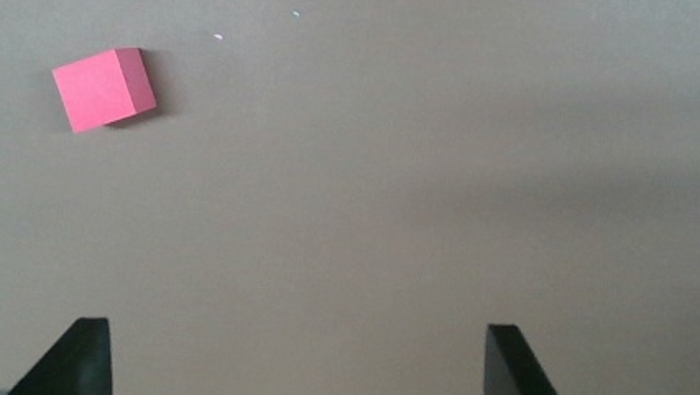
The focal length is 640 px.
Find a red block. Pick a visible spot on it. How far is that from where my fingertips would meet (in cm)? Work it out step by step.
Where the fingertips would meet: at (298, 356), depth ≈ 16.4 cm
Red block: at (104, 86), depth ≈ 55.7 cm
Forward = object depth − fingertip depth = 55.7 − 16.4 = 39.3 cm
Right of the fingertips ≈ -19.5 cm
Down from the fingertips ≈ -8.8 cm
Straight-line distance = √(forward² + right² + down²) = √(39.3² + (-19.5)² + (-8.8)²) = 44.7 cm
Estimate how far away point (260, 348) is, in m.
0.638
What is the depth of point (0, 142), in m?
0.623
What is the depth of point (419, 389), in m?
0.637
